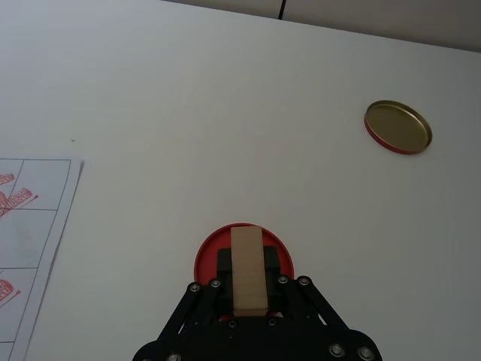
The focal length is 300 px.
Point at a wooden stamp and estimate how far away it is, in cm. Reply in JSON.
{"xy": [248, 259], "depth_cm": 15.3}
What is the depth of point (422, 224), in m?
0.248
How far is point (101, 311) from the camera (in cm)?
18.5
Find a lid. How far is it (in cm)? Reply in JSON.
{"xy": [397, 126], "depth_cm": 29.5}
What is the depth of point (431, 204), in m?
0.259
